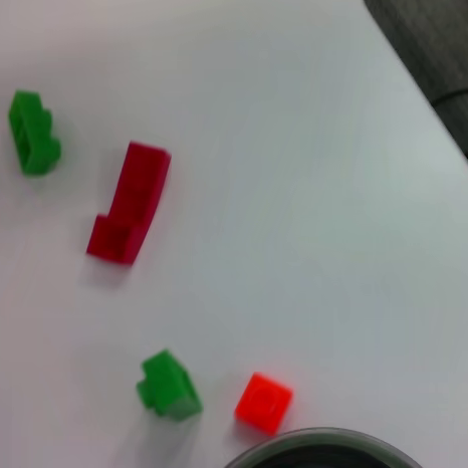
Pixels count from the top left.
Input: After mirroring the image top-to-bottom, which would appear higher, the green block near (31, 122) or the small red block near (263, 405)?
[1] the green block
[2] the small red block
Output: 2
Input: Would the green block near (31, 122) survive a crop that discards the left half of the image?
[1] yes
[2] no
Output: 2
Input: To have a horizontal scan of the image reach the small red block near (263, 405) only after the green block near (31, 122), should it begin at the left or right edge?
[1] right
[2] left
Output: 2
